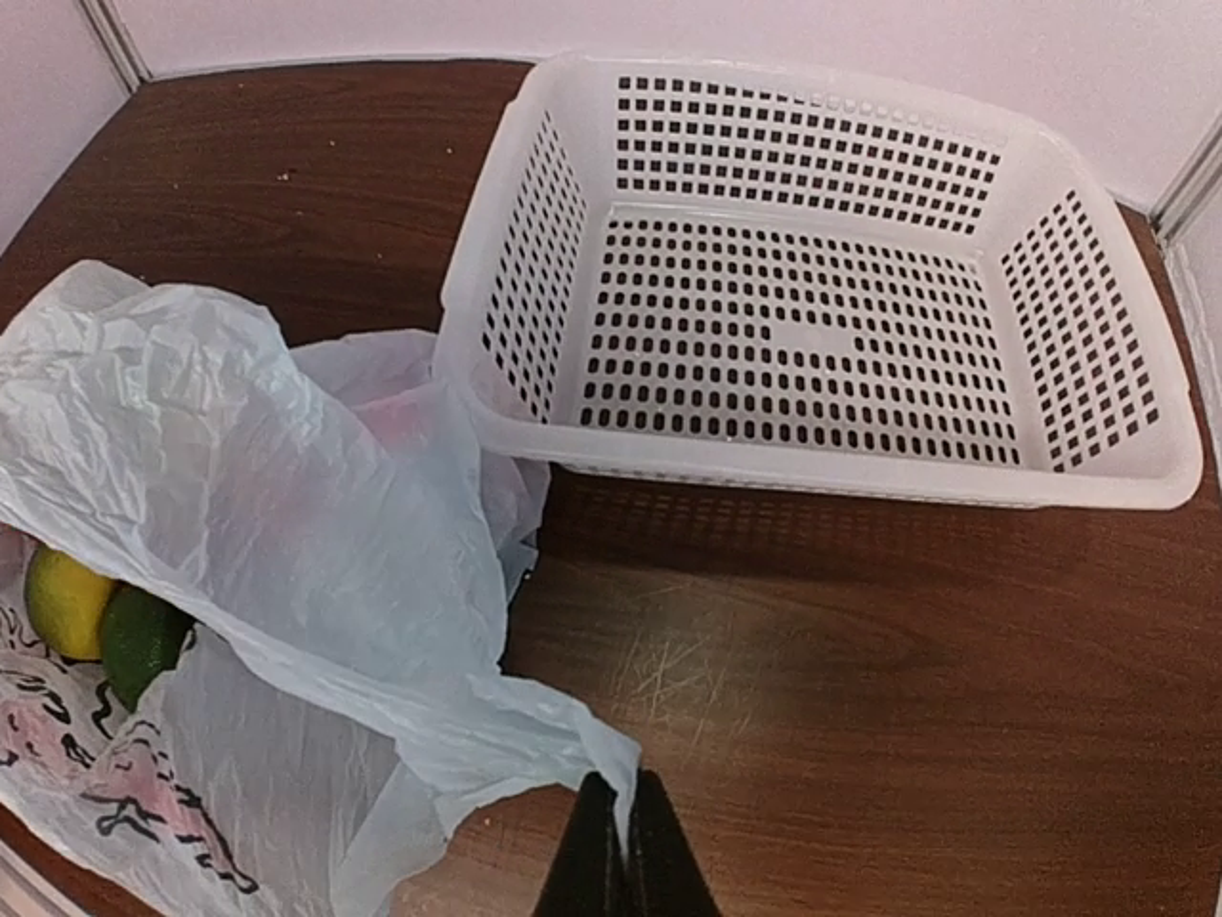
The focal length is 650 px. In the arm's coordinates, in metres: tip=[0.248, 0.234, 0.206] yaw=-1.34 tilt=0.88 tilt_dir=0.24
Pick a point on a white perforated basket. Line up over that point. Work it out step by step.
White perforated basket: at (837, 281)
Where the gripper would land: (639, 774)
Gap right in the image ≈ 0.130 m
Gap up in the image ≈ 0.274 m
Image right, in the arm's axes = (cos(yaw), sin(yaw)) = (cos(-1.34), sin(-1.34)) = (0.229, -0.973)
Image up, in the arm's axes = (-sin(yaw), cos(yaw)) = (0.973, 0.229)
Move = gap right × image right + gap up × image up = 0.130 × (0.229, -0.973) + 0.274 × (0.973, 0.229) = (0.296, -0.064) m
Target = tip + move = (0.248, 0.234) + (0.296, -0.064) = (0.544, 0.170) m
Distance to move = √(0.296² + (-0.064)²) = 0.303 m
Lined up before moving (within 0.02 m)? 0.303 ≥ 0.02, so no
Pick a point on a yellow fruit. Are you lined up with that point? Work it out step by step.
Yellow fruit: at (65, 593)
Where the gripper would land: (639, 774)
Gap right in the image ≈ -0.292 m
Gap up in the image ≈ 0.056 m
Image right, in the arm's axes = (cos(yaw), sin(yaw)) = (cos(-1.34), sin(-1.34)) = (0.229, -0.973)
Image up, in the arm's axes = (-sin(yaw), cos(yaw)) = (0.973, 0.229)
Move = gap right × image right + gap up × image up = -0.292 × (0.229, -0.973) + 0.056 × (0.973, 0.229) = (-0.012, 0.297) m
Target = tip + move = (0.248, 0.234) + (-0.012, 0.297) = (0.236, 0.531) m
Distance to move = √((-0.012)² + 0.297²) = 0.297 m
Lined up (within 0.02 m)? 0.297 ≥ 0.02, so no
